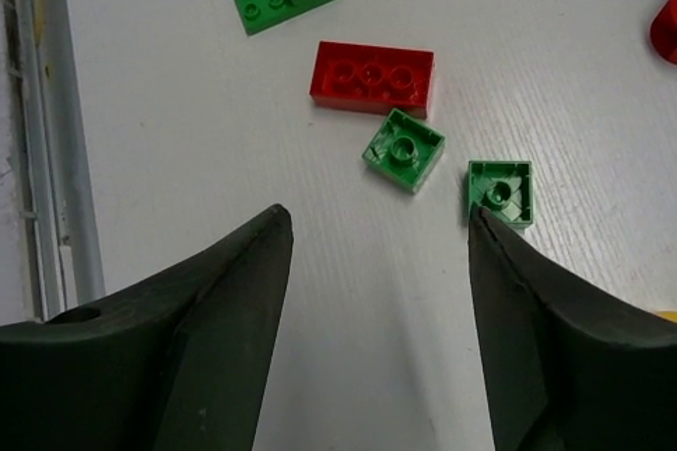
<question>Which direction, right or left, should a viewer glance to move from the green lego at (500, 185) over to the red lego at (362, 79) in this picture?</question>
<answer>left</answer>
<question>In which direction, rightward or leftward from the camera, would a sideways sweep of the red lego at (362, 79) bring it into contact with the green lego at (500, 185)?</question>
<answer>rightward</answer>
